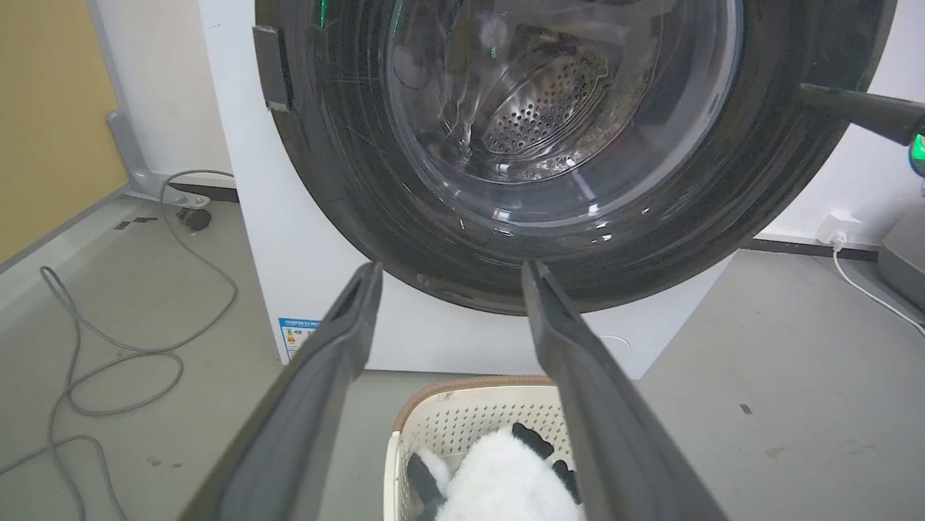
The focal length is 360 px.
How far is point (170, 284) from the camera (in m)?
0.71
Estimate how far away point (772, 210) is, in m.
0.35
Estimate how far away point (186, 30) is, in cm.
72.8
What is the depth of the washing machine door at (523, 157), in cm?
33.5
